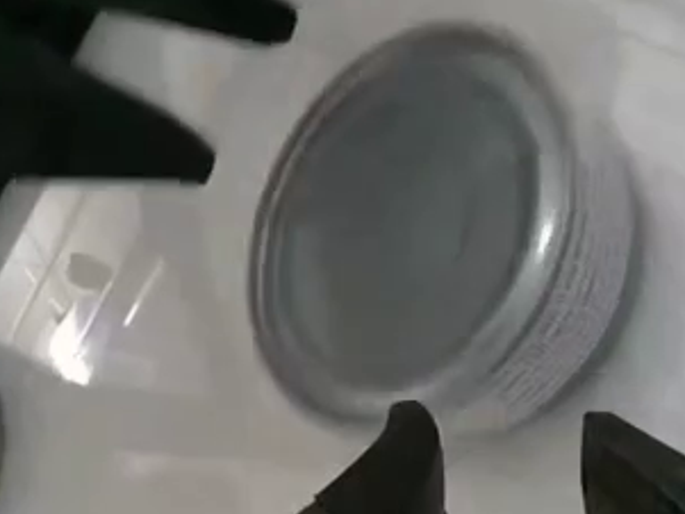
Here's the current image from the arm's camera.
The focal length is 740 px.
Query: Could you tell me how far apart point (242, 510) and point (85, 512) really are?
A: 13.0 centimeters
B: 8.6 centimeters
C: 3.8 centimeters
D: 5.7 centimeters
Result: B
Query: How far into the scene is point (242, 510), counting from the camera?
A: 15.4 centimeters
B: 21.8 centimeters
Result: B
Query: Given 7 centimeters, is point (158, 117) nearer the camera than that?
A: Yes
B: No
Result: B
